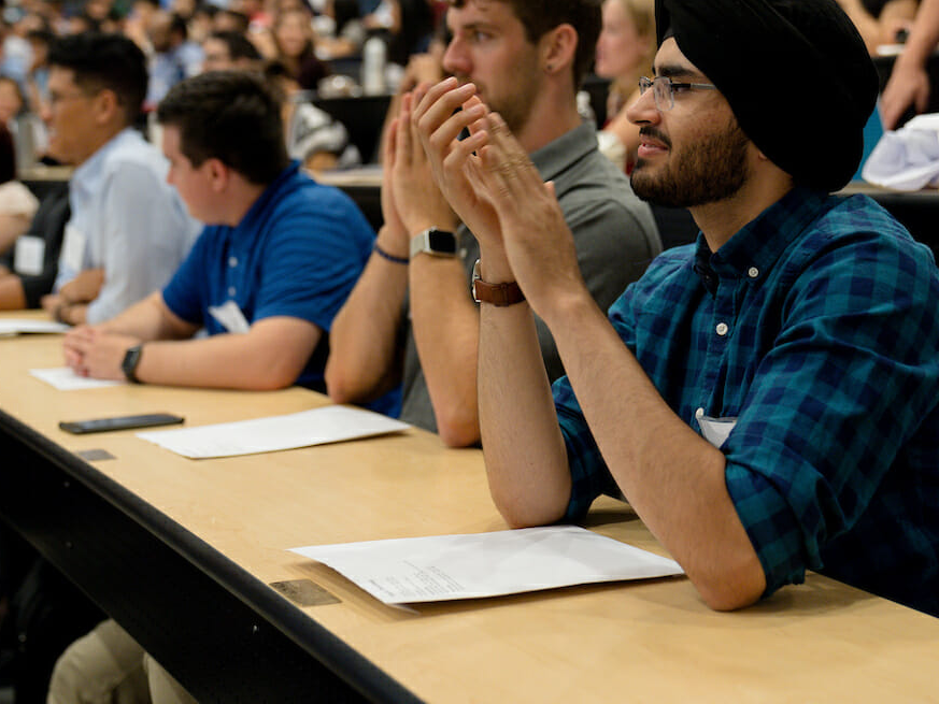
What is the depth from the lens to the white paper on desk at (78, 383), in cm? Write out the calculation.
Edges: (29, 372), (123, 383)
Real size parallel to the image plane ≈ 18.1 cm
Size in the image = √((123 − 29)² + (383 − 372)²) = 95 px
Focal length ≈ 1120 px
Depth = focal length × real size ÷ size in the image = 1120 × 18.1 ÷ 95 = 213.4 cm
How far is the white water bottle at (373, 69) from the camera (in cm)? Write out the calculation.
Edges: (373, 35), (373, 95)
Real size parallel to the image plane ≈ 34.4 cm
Size in the image = 95 − 35 = 60 px
Depth = focal length × real size ÷ size in the image = 1120 × 34.4 ÷ 60 = 642.1 cm
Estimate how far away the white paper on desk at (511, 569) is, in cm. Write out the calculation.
Edges: (292, 549), (681, 574)
Real size parallel to the image plane ≈ 37.4 cm
Size in the image = √((681 − 292)² + (574 − 549)²) = 390 px
Depth = focal length × real size ÷ size in the image = 1120 × 37.4 ÷ 390 = 107.4 cm
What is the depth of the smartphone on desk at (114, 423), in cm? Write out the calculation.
Edges: (60, 429), (183, 418)
Real size parallel to the image plane ≈ 19.4 cm
Size in the image = √((183 − 60)² + (429 − 418)²) = 123 px
Depth = focal length × real size ÷ size in the image = 1120 × 19.4 ÷ 123 = 176.7 cm
